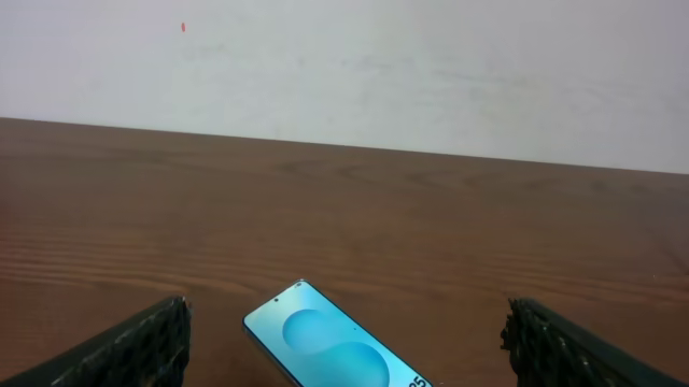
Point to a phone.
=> (322, 343)
